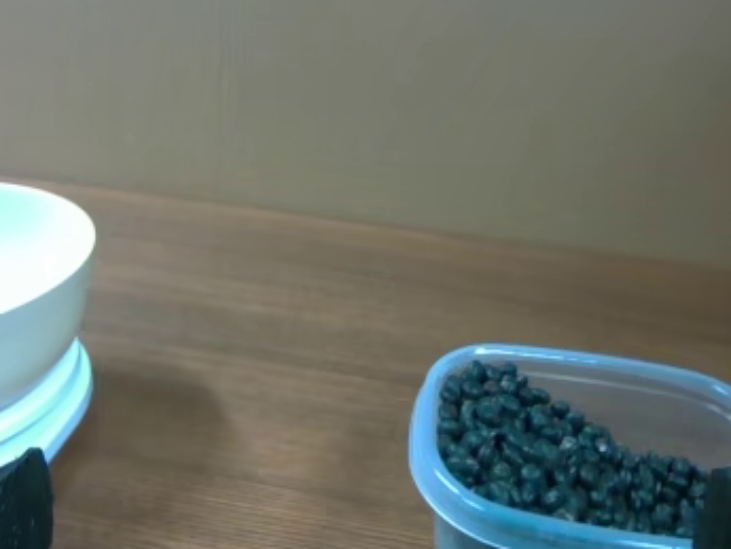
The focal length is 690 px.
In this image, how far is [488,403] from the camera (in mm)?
304

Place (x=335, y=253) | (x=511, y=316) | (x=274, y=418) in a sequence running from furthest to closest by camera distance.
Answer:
(x=335, y=253), (x=511, y=316), (x=274, y=418)

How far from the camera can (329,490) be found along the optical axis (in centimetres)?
34.6

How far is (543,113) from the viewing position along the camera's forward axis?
57.7cm

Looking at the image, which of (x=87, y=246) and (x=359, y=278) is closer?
(x=87, y=246)

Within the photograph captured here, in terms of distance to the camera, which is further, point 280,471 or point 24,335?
point 280,471

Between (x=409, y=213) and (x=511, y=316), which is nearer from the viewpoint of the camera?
(x=511, y=316)

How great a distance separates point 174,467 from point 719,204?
0.498 meters

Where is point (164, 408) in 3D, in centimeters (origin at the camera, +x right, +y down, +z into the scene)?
(-11.2, 7.4, 39.2)

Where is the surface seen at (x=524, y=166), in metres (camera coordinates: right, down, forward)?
(0.141, -0.096, 0.601)

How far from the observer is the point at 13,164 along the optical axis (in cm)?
67.1

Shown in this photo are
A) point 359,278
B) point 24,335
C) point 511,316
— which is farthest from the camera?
point 359,278

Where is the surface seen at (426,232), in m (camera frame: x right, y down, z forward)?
(0.057, -0.039, 0.630)

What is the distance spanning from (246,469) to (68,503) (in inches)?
3.27

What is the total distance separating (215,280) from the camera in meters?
0.523

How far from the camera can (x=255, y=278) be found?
1.742 feet

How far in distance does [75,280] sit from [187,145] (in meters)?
0.348

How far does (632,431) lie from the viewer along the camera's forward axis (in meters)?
0.334

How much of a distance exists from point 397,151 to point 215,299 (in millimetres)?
218

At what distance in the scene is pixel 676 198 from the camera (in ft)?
1.950

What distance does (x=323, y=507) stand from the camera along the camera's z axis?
0.336 meters

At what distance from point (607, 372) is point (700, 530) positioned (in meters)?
0.239

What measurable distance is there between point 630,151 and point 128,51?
1.471ft
